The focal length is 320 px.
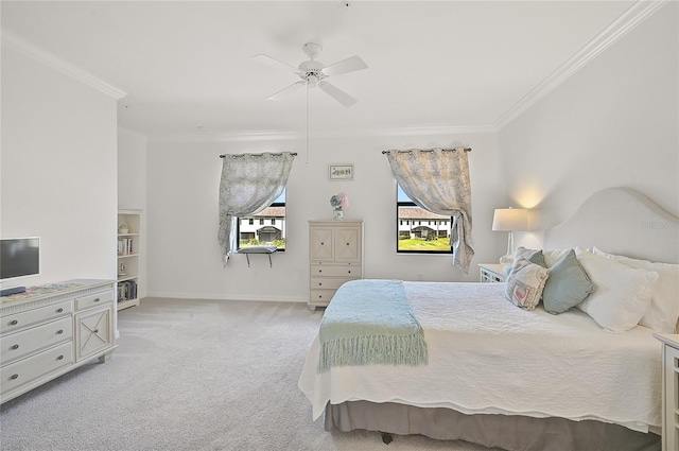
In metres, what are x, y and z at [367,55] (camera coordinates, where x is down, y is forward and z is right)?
(-1.42, 2.68, 0.23)

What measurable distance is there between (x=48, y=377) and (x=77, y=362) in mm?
231

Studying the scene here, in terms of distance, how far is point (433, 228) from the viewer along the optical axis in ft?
16.0

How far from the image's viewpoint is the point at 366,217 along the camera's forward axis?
4.91 metres

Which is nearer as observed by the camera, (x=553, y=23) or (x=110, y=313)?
(x=553, y=23)

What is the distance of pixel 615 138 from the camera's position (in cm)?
235

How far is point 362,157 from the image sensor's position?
16.1 ft

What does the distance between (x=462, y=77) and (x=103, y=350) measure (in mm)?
4134

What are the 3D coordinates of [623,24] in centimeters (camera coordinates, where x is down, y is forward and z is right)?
(-137, 220, 194)

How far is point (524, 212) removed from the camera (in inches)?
140

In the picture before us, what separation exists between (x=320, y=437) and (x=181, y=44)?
2.95m

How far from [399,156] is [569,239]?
2.52 metres

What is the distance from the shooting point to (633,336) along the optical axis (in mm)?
1695

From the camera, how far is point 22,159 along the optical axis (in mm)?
2572

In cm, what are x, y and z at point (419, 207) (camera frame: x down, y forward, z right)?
(-27, 484, 120)

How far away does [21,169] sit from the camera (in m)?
2.56

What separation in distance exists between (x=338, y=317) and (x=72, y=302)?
7.20ft

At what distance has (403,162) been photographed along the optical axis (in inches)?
186

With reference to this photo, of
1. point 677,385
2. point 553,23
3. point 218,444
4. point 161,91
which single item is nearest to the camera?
point 677,385

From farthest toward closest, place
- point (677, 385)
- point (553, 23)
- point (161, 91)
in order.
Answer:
point (161, 91), point (553, 23), point (677, 385)

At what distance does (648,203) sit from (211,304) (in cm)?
499

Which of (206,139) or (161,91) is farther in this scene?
(206,139)

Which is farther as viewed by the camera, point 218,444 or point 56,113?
point 56,113
